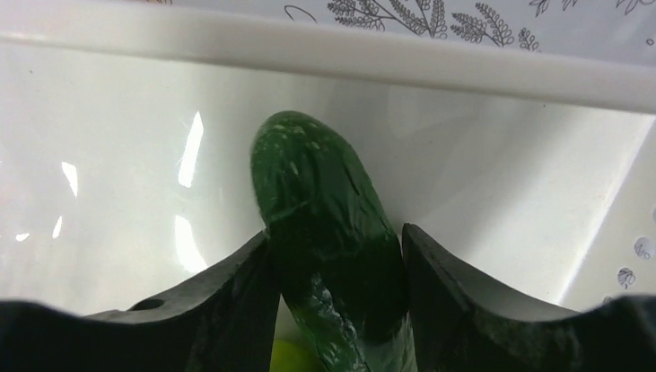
Operator: camera to point (439, 246) distance pls
Answer in cm. Round it.
Robot: About 11 centimeters from the camera.
Operator: Estimate the true distance between point (69, 188) and point (609, 59). Answer in cm. Round it.
Robot: Best guess: 19 centimeters.
Operator: What's the distance from my viewpoint to point (609, 59) in cm? Round it.
Robot: Estimated at 13 centimeters.
Operator: Say whether point (203, 258) is located less than 30 centimeters from the camera that shot this.
Robot: yep
Operator: Point (69, 188) vs point (307, 187): how much deeper into the scene is the first in cm? Round it.
Robot: Point (69, 188) is farther by 3 centimeters.
Operator: I want to know how far point (300, 234) is from the camera. Answer in cm. Round it.
Robot: The depth is 11 centimeters.
Operator: Say whether point (450, 270) is located less than 6 centimeters from the camera that shot this.
Robot: nope
